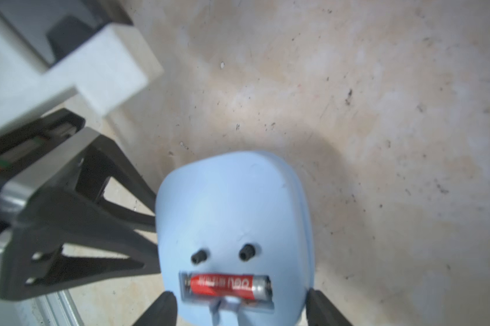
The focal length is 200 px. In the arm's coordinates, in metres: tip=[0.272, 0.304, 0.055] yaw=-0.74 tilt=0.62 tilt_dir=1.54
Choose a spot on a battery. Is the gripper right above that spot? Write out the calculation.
Battery: pixel (229, 285)
Going straight down, the gripper lands at: (243, 293)
Offset right in the picture ≈ -0.008 m
Offset up in the picture ≈ 0.002 m
Picture right, in the arm's axes = (cos(yaw), sin(yaw)) = (cos(-0.74), sin(-0.74)) = (0.738, -0.674)
Picture up, in the arm's axes = (-sin(yaw), cos(yaw)) = (0.674, 0.738)
Move = offset right × picture right + offset up × picture up = -0.008 × (0.738, -0.674) + 0.002 × (0.674, 0.738) = (-0.005, 0.007) m
New position = tip + move = (0.272, 0.304) + (-0.005, 0.007) = (0.267, 0.311) m
Distance to move = √((-0.005)² + 0.007²) = 0.009 m
Lined up (within 0.02 m)? 0.009 < 0.02, so yes
